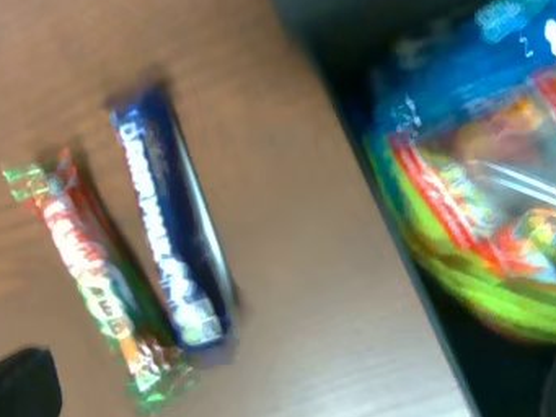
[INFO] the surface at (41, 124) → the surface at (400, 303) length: 22.8 cm
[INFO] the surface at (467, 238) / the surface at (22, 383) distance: 18.3 cm
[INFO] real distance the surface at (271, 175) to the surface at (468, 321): 12.1 cm
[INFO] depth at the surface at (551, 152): 22.1 cm
